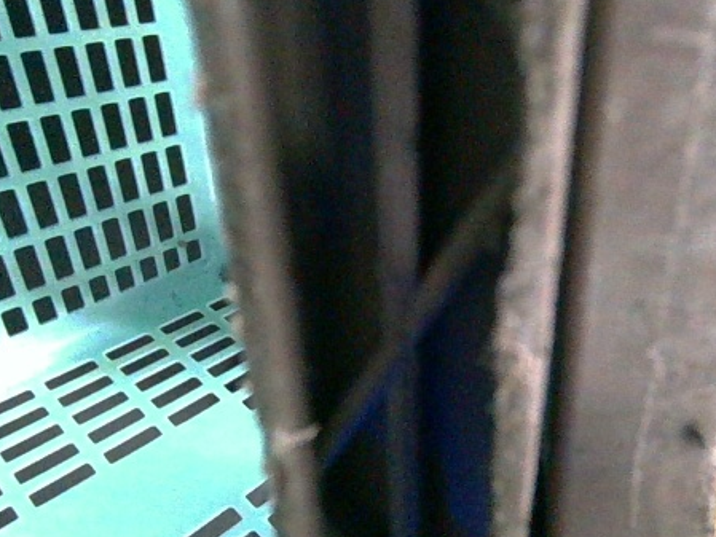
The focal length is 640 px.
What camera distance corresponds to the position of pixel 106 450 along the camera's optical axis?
0.276 meters

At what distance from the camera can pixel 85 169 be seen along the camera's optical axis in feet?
0.979

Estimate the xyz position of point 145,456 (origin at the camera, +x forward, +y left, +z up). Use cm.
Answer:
(27.3, 8.8, -7.9)

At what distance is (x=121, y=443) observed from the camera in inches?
11.00

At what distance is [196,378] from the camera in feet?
1.025

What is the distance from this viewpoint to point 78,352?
32.2cm

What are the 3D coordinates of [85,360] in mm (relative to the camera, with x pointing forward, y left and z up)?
(324, 133, -46)

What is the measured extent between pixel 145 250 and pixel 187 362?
61 mm

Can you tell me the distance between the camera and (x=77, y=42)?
0.277 metres

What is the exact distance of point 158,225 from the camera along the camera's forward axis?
0.333 meters

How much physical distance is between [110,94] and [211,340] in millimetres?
126

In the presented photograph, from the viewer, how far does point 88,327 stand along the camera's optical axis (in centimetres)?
32.3

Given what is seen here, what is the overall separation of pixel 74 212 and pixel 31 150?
0.033 m

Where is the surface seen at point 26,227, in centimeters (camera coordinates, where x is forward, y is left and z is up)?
(28.9, 14.3, 1.8)

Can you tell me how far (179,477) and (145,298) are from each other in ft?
0.359

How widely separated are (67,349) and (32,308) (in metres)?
0.028

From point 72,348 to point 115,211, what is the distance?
70mm

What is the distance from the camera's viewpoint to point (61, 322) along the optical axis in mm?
313
